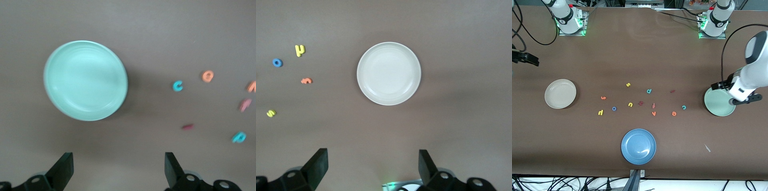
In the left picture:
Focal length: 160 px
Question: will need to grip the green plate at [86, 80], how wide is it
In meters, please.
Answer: The green plate at [86, 80]: about 0.201 m.

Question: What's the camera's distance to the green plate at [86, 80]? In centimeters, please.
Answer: I'd estimate 38.8 cm.

